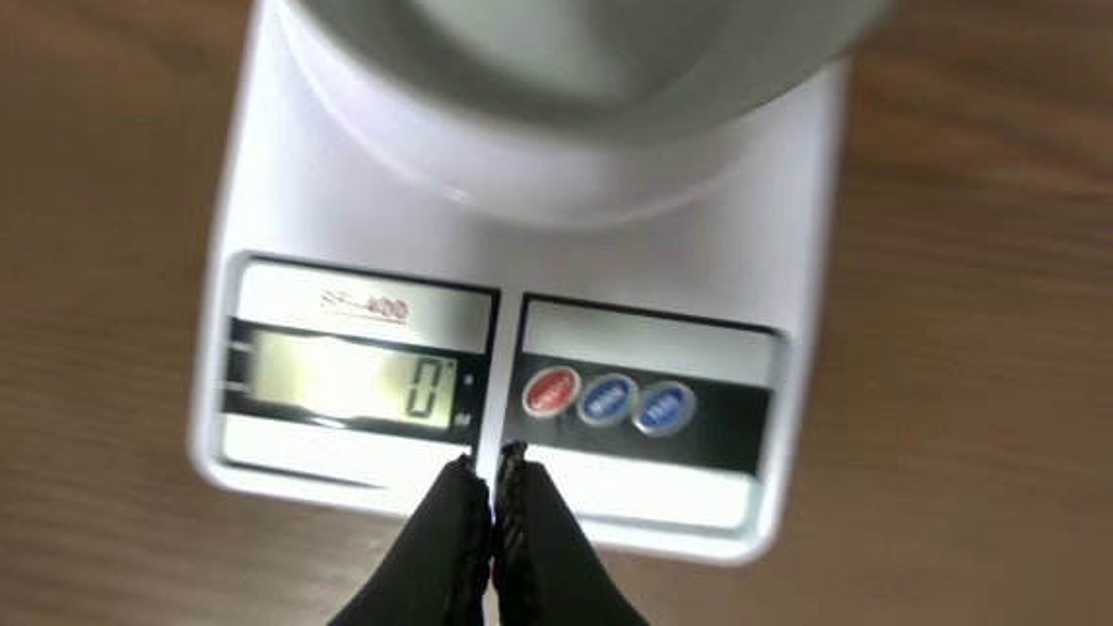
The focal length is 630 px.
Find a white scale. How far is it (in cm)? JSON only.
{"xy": [428, 331], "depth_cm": 16.1}
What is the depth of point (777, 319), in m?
0.161
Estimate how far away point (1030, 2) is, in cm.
18.7
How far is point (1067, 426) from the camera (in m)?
0.179
